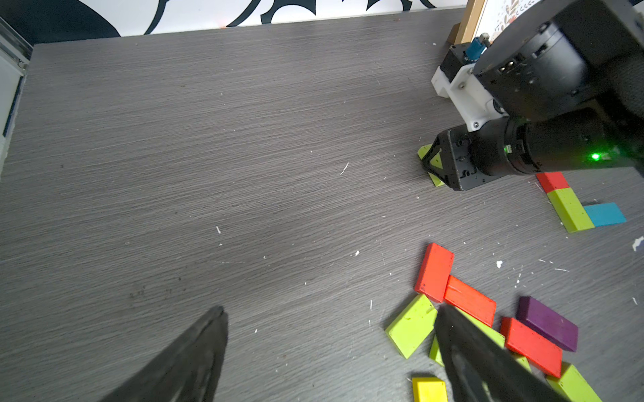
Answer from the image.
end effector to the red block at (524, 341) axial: 9.0 cm.
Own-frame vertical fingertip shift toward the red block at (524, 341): Down.
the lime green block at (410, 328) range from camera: 24.3 cm.
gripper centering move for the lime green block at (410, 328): 8.9 cm to the right / 14.4 cm down.
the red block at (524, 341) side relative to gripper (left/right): Right.
